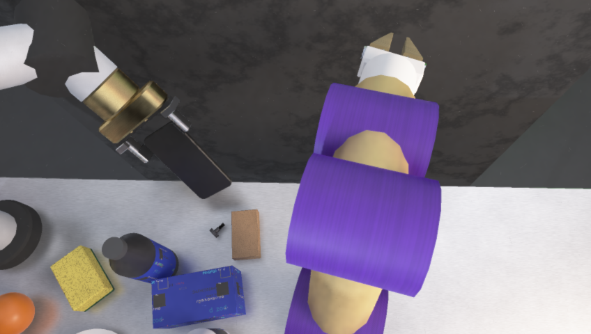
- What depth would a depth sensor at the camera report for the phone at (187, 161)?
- 668mm
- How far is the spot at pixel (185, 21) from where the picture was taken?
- 725mm
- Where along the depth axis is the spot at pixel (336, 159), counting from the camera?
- 352mm
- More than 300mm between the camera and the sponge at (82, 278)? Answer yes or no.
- yes
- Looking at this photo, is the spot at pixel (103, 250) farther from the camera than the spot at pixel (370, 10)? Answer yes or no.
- no
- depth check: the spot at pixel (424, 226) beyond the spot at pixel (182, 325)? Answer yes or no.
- no
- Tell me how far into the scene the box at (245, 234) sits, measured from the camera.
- 706mm
